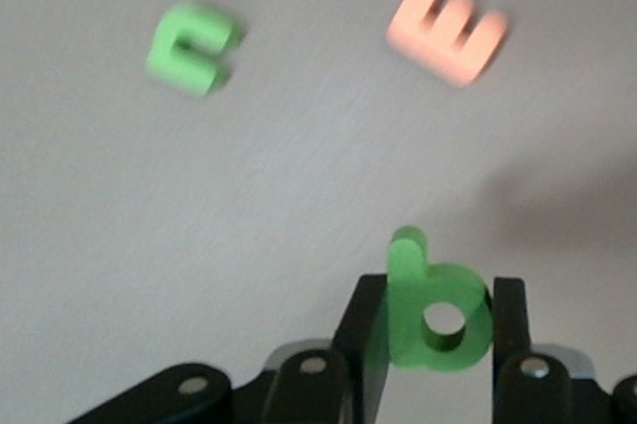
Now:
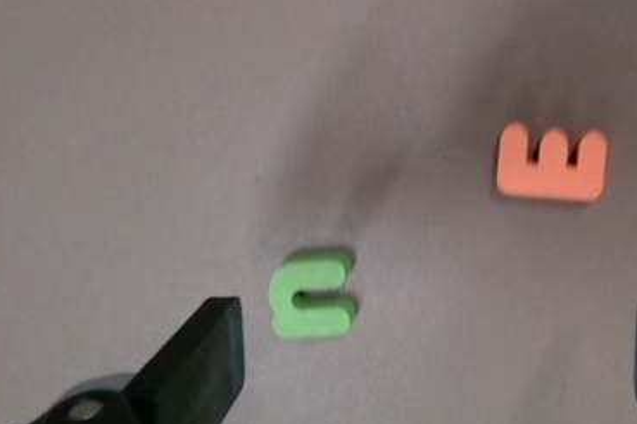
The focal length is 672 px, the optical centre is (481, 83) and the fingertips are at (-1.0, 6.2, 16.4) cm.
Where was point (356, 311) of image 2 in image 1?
[224, 81]
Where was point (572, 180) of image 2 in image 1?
[453, 59]
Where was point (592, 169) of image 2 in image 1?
[476, 57]
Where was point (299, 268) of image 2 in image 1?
[192, 16]
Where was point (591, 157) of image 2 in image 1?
[481, 42]
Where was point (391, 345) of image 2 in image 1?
[238, 124]
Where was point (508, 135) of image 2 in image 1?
out of view
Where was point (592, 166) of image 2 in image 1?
[477, 53]
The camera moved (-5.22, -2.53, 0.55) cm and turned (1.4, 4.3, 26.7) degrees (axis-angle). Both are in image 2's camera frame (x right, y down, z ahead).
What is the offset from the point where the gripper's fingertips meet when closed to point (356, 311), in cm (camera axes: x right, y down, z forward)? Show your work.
Match in image 1: (224, 81)
Lens distortion: small
Corrected for the turn = (224, 81) rotated by (-1.4, -4.3, -26.7) degrees = (197, 228)
Parallax in x = 197 − 356 = -159 px
Pixels from centre = 197 − 481 = -284 px
Depth = (focal length × move right − pixels from centre × move ahead) / parallax = (672 × (-5.22) − (-284) × 0.55) / (-159) = (-3507.84 − (-156.2)) / (-159) = -3351.64 / (-159) = 21.1 cm
Right of the camera = (x − centre x) × depth / focal length = (356 − 481) × 21.1 / 672 = -3.9 cm
Down from the camera = (y − centre y) × depth / focal length = (311 − 83) × 21.1 / 672 = 7.2 cm
From the fingertips = (right, down, depth) − fingertips = (-3.9, 7.2, 21.1) − (-1.0, 6.2, 16.4) = (-2.9, 1.0, 4.7) cm
If I closed now, would that point be between the fingertips? no
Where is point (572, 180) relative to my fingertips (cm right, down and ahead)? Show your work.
Match in image 1: (453, 59)
Lens distortion: small
Corrected for the turn = (453, 59) rotated by (-1.4, -4.3, -26.7) degrees = (400, 102)
Parallax in x = 400 − 572 = -172 px
Pixels from centre = 400 − 481 = -81 px
Depth = (focal length × move right − pixels from centre × move ahead) / parallax = (672 × (-5.22) − (-81) × 0.55) / (-172) = (-3507.84 − (-44.55)) / (-172) = -3463.29 / (-172) = 20.1 cm
Right of the camera = (x − centre x) × depth / focal length = (572 − 481) × 20.1 / 672 = 2.7 cm
Down from the camera = (y − centre y) × depth / focal length = (180 − 83) × 20.1 / 672 = 2.9 cm
From the fingertips = (right, down, depth) − fingertips = (2.7, 2.9, 20.1) − (-1.0, 6.2, 16.4) = (3.7, -3.3, 3.7) cm
If I closed now, would that point be between the fingertips? no
